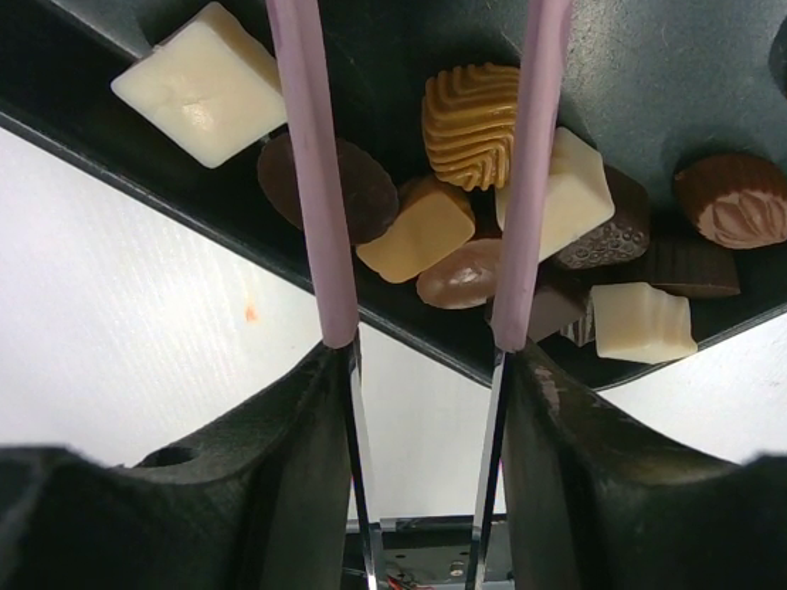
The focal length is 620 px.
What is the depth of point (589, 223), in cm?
14.7
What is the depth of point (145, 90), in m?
0.124
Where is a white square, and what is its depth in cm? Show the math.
Position in the image: (202, 87)
Endpoints: (166, 40), (249, 144)
Size in pixels = √((249 - 166)² + (144 - 40)²) = 133 px
True size ≈ 2.7 cm
Depth = focal length · true size / size in pixels = 620 · 2.7 / 133 = 12.6 cm
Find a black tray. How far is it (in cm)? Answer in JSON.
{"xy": [6, 2], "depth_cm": 12.2}
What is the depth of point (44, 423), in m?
0.259
